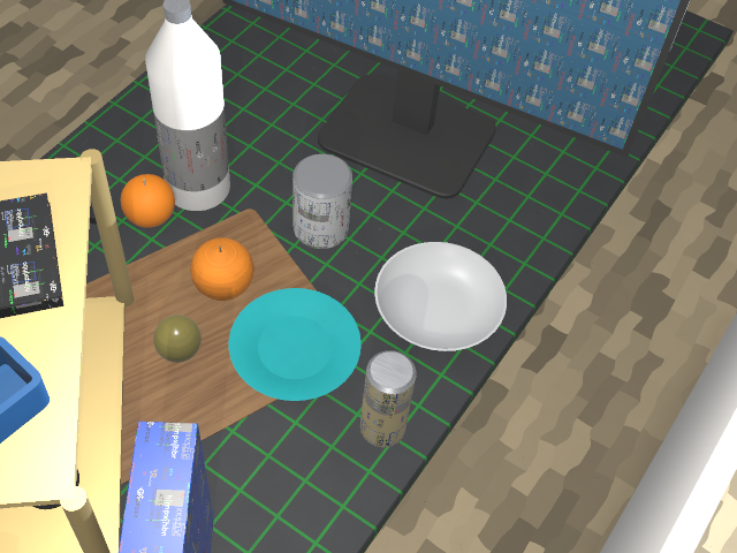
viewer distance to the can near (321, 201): 4.1ft
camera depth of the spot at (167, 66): 3.8ft
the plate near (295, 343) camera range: 4.0ft
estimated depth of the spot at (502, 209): 4.5ft
